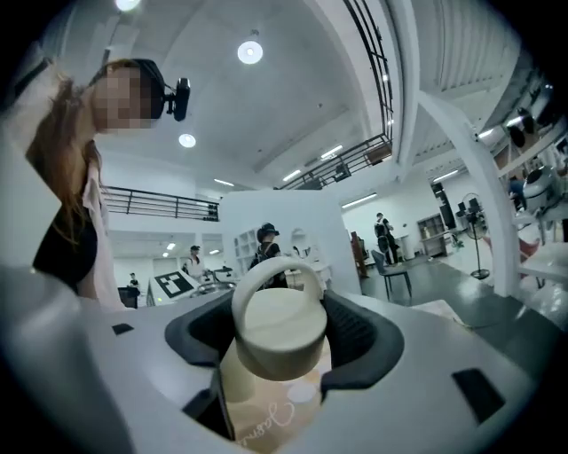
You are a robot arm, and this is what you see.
* **the surface at column 380, row 255 camera range (meters):** 1.91
* **distant one of the surface at column 335, row 286, the surface at column 247, row 207:** surface at column 247, row 207
* **the surface at column 306, row 154 observed depth (meters):** 6.73
* **the surface at column 215, row 142 or the surface at column 371, row 179 farther away:** surface at column 215, row 142
* **point-to-point distance the surface at column 380, row 255–the surface at column 280, row 206 (meters):** 2.28
* **the surface at column 280, row 206 depth value (meters):** 3.11
